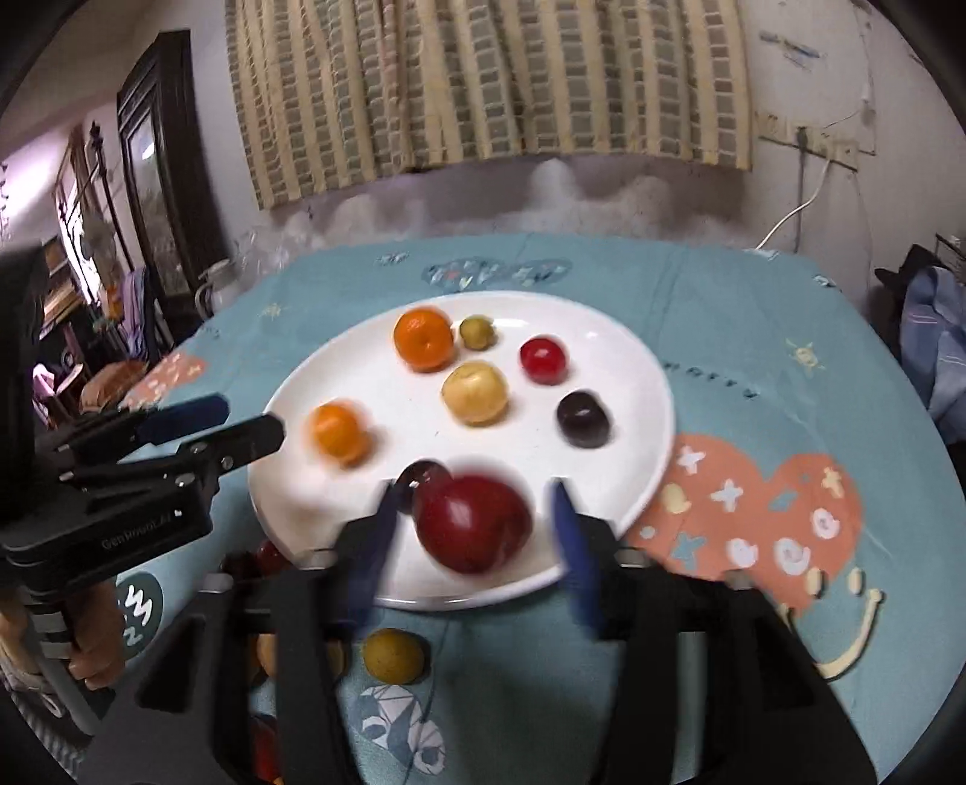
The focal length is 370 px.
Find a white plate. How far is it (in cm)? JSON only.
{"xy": [628, 375], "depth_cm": 21.9}
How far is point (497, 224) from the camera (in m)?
0.950
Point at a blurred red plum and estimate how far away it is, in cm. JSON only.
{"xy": [474, 523], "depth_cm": 11.9}
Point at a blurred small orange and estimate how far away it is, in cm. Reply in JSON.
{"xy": [340, 433], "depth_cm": 20.1}
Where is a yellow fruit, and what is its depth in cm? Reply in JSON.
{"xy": [393, 656], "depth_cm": 11.6}
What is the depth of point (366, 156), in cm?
78.6
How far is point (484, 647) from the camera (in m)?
0.130
